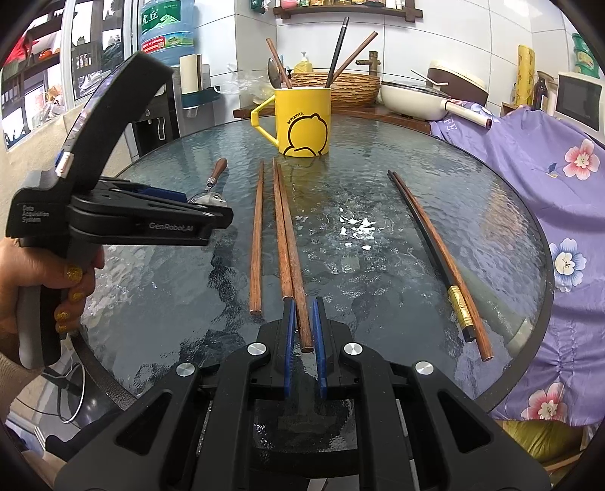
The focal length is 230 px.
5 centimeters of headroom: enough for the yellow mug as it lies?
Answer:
nope
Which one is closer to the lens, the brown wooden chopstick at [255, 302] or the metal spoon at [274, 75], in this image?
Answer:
the brown wooden chopstick
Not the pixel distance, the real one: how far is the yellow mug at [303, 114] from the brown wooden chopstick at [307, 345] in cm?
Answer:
29.0 centimeters
